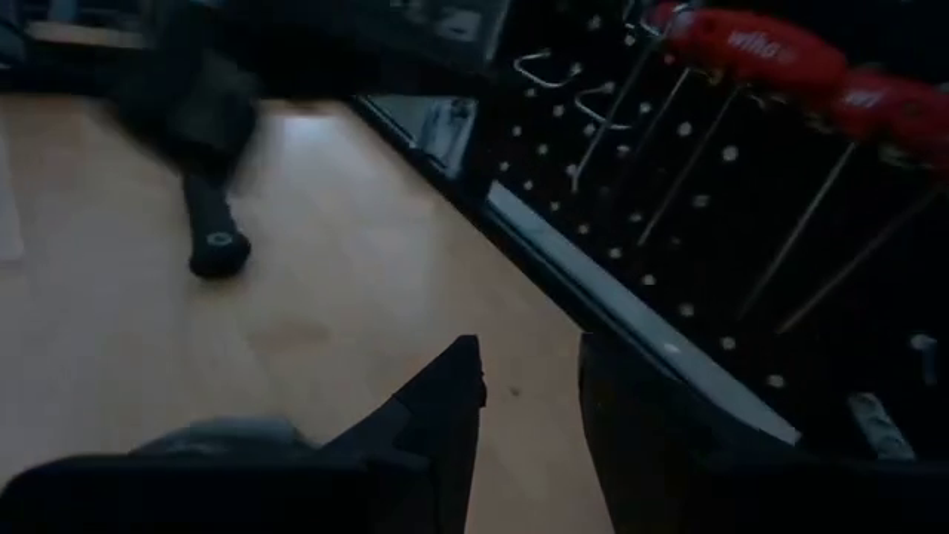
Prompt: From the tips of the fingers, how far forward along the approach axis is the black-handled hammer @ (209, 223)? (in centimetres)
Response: 20.2

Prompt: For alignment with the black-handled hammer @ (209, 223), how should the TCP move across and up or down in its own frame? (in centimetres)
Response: 18.4 to the left; 2.5 down

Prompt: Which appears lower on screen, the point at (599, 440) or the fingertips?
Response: the point at (599, 440)

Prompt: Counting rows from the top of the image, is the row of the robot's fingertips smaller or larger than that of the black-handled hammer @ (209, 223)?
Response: larger

